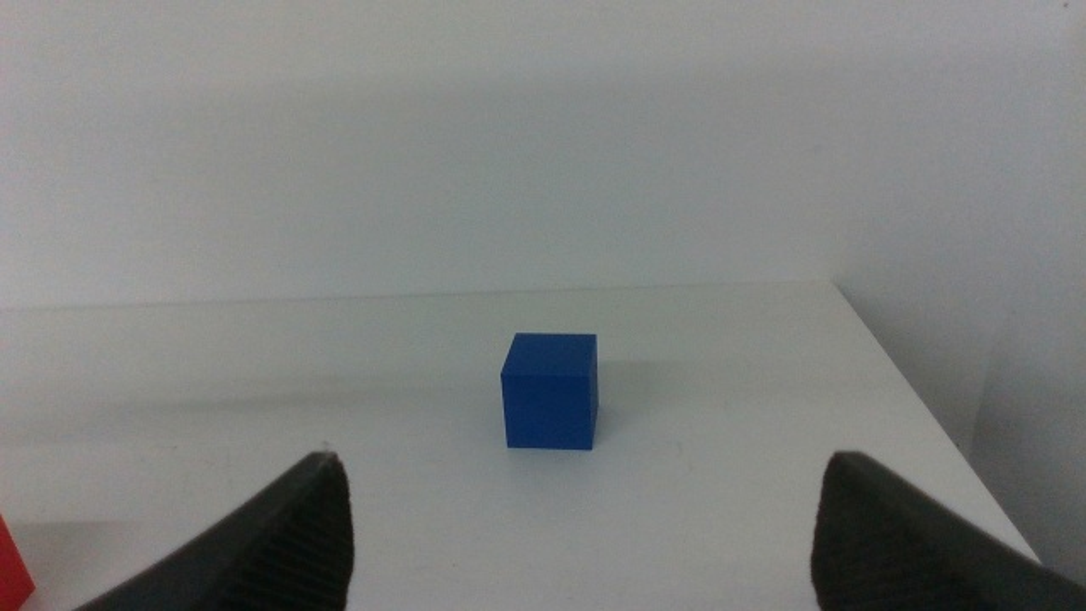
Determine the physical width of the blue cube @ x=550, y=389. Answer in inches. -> 2.0 inches wide.
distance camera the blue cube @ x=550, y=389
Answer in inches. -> Roughly 16.7 inches from the viewpoint.
